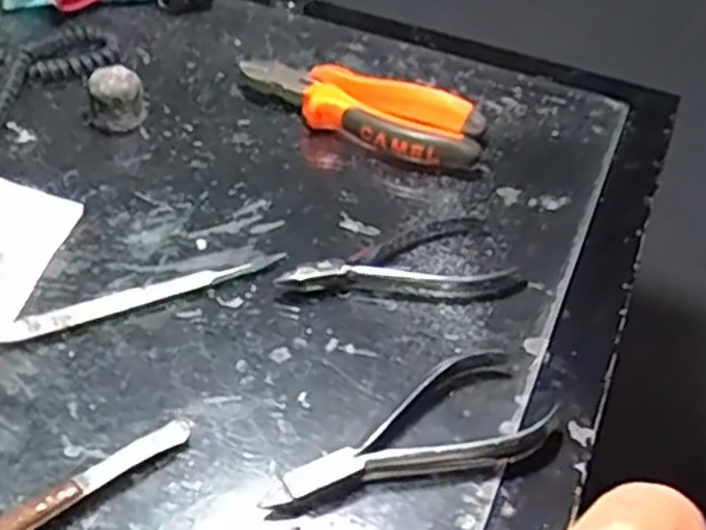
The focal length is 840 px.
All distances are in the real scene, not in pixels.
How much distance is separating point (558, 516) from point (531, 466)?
0.023 metres

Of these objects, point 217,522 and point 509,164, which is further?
point 509,164

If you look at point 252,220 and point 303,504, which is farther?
point 252,220

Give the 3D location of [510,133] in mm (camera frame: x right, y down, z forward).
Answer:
(96, -80, 511)

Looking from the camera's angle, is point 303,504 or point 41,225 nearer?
point 303,504

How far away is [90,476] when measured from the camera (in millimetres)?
308

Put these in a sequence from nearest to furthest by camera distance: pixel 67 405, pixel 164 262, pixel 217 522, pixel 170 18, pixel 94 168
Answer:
pixel 217 522, pixel 67 405, pixel 164 262, pixel 94 168, pixel 170 18

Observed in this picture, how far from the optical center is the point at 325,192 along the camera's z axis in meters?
0.456

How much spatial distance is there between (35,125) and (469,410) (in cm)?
30.0

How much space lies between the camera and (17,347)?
35.6 centimetres

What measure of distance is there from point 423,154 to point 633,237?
12.1 cm

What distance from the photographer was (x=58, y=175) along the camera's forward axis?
0.450m

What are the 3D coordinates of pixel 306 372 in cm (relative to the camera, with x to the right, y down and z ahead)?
(-2.0, 4.7, 36.2)

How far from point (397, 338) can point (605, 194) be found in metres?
0.172

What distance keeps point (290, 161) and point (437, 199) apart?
87 mm

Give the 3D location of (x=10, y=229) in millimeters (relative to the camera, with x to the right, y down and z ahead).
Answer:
(-168, -17, 403)

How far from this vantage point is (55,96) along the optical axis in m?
0.504

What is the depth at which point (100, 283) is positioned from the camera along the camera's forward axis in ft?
1.279

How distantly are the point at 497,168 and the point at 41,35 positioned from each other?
318 millimetres

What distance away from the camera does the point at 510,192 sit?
468 millimetres

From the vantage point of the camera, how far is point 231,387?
1.158 ft

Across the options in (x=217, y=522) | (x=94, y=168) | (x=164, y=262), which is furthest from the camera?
(x=94, y=168)

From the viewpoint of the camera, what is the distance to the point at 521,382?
0.371m
